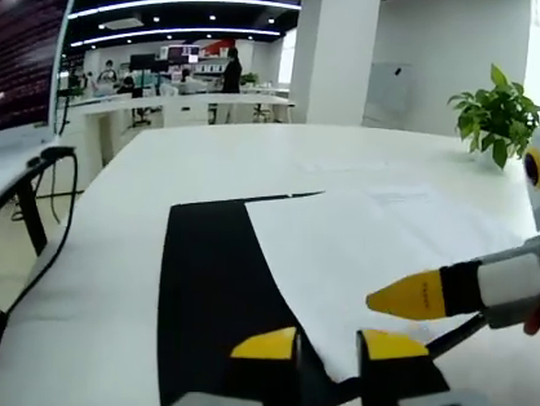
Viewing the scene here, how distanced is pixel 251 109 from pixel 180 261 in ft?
15.974

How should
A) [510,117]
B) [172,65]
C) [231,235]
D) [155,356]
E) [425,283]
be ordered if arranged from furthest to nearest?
[172,65] > [510,117] > [231,235] > [155,356] > [425,283]

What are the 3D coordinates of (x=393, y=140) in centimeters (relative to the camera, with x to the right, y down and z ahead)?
(47.4, -25.1, 96.6)

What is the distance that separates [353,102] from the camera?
2.896 m

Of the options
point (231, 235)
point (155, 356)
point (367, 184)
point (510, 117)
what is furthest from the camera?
point (510, 117)

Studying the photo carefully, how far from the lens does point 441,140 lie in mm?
1167

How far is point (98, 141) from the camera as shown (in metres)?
2.344

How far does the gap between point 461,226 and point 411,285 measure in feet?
0.900

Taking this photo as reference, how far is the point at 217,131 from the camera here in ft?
3.030

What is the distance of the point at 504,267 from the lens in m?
0.086

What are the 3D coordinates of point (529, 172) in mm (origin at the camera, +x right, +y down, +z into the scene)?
(155, -20, 108)

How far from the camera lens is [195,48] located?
4.365 metres

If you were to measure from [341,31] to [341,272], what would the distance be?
9.796 ft

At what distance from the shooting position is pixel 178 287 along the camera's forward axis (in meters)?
0.238

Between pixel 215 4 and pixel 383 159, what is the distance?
5954 millimetres

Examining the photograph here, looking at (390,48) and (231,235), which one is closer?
(231,235)

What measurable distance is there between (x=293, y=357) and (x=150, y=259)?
238mm

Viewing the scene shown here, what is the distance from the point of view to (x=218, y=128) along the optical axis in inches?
37.83

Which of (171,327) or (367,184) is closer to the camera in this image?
(171,327)

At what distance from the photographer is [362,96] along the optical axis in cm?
288.7

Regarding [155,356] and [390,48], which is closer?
[155,356]

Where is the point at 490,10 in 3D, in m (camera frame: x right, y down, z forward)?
(2.123, -2.080, 1.578)

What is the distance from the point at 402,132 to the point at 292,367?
1370 mm
